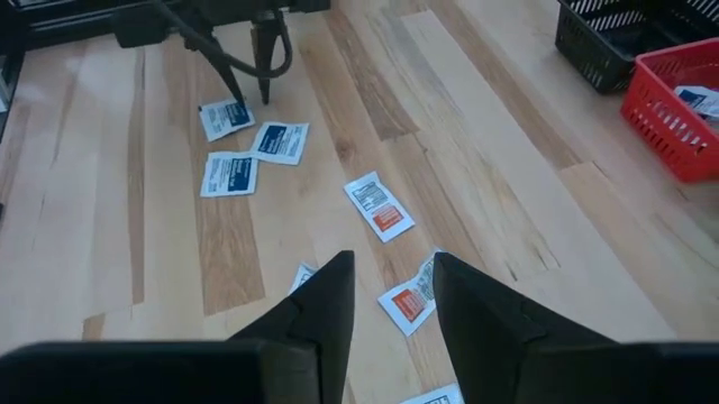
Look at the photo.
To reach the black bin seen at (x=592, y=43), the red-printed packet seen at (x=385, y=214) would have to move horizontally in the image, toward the right.
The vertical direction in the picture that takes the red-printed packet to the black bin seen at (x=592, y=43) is up.
